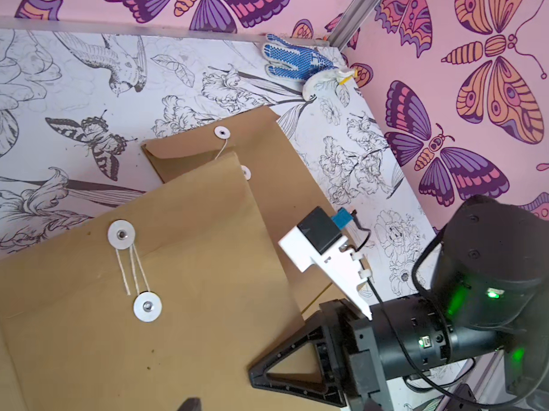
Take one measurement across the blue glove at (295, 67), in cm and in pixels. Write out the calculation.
Physical size ≈ 7.0 cm
Opposite edges: (292, 79), (303, 47)
Size in pixels = √((303 - 292)² + (79 - 47)²) = 34 px
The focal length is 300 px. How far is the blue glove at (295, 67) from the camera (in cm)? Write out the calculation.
Depth = focal length · physical size / size in pixels = 300 · 7.0 / 34 = 61.8 cm
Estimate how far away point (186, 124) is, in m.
0.44
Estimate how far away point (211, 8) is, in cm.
51.6
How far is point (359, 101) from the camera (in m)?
0.70
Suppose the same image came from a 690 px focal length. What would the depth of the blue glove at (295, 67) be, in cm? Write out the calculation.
Depth = focal length · physical size / size in pixels = 690 · 7.0 / 34 = 142.1 cm
